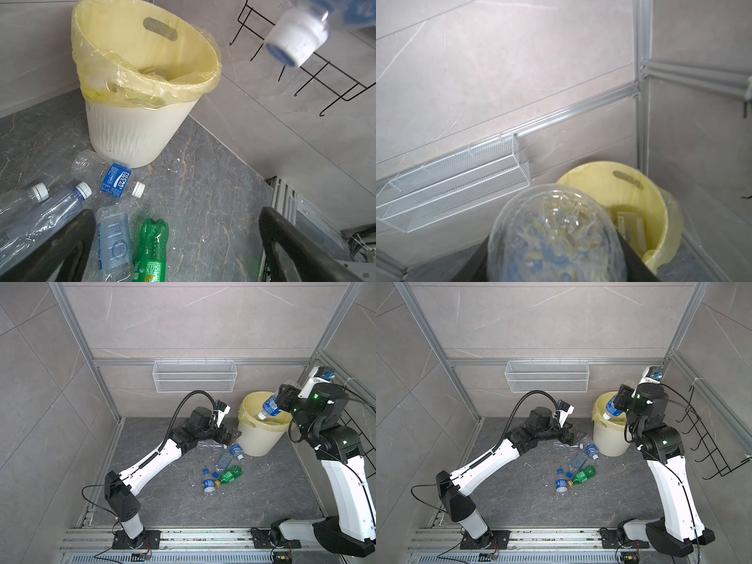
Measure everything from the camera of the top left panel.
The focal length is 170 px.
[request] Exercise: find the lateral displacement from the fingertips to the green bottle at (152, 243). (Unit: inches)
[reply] Probably 1.9 in to the left.
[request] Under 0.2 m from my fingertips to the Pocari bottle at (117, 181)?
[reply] no
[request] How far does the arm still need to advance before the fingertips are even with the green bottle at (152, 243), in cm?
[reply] About 13.7 cm, forward only.
